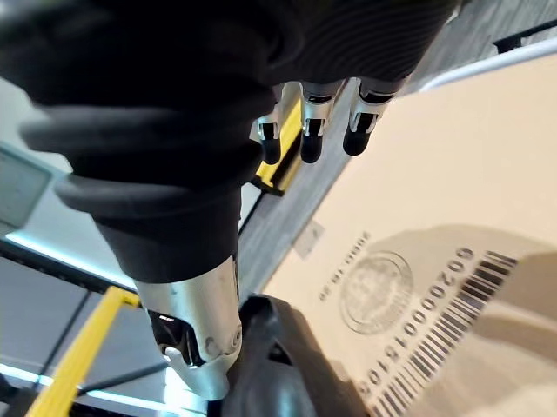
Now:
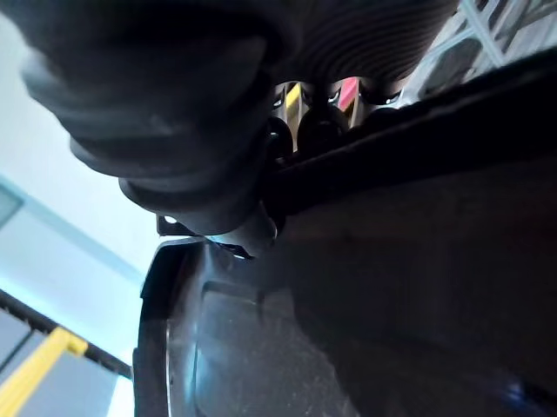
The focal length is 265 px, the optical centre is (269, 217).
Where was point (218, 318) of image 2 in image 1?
hidden
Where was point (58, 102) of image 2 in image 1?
on the gripper
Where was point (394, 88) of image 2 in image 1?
on the gripper
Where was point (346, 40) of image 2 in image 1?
on the gripper
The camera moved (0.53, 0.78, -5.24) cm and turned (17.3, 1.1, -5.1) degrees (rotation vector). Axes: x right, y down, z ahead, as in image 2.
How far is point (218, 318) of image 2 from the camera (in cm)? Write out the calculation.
Match in image 1: hidden, so can't triangulate
Depth ≈ 14.5 cm
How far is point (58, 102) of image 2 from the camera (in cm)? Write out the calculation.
Match in image 1: it moves with the camera, so can't triangulate
Depth ≈ 4.2 cm
